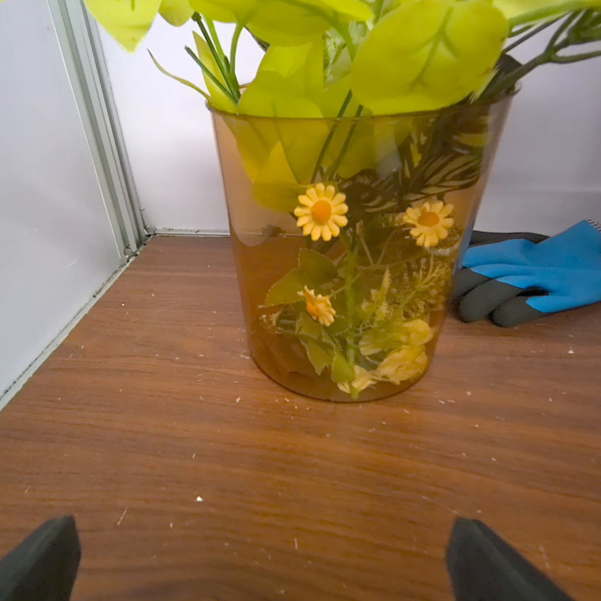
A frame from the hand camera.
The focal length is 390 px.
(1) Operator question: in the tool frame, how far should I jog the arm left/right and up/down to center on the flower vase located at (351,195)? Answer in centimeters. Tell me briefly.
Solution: Shift 4.7 cm right and 4.8 cm up.
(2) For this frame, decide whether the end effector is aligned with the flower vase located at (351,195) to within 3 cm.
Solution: no
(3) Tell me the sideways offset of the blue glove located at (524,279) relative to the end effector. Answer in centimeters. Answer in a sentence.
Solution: In the left-right direction, the blue glove located at (524,279) is displaced from the claw by 21.7 cm right.
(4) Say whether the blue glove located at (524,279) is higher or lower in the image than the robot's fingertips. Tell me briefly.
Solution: The blue glove located at (524,279) is higher in the image.
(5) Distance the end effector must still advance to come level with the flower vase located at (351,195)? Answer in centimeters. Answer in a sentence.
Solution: The approach depth from the fingertips to the flower vase located at (351,195) is about 12.6 cm.
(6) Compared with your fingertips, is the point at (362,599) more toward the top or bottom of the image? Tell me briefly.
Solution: The point at (362,599) is nearer the bottom of the image than the fingertips.
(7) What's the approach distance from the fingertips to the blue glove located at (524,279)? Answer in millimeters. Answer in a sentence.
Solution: Looking down the gripper's axis, the fingertips are behind the blue glove located at (524,279) by 224 mm.
